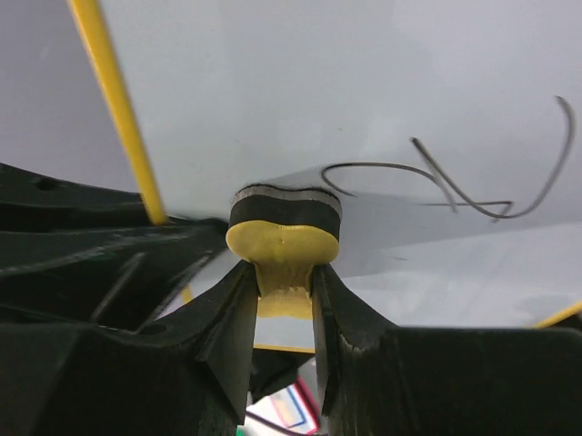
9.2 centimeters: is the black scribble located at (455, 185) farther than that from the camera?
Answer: yes
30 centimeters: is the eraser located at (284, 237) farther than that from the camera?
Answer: no
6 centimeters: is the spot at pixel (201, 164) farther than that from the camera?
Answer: yes
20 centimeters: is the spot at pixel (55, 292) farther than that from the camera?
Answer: no
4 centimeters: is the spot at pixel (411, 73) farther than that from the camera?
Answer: yes
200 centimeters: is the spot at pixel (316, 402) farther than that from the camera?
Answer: no
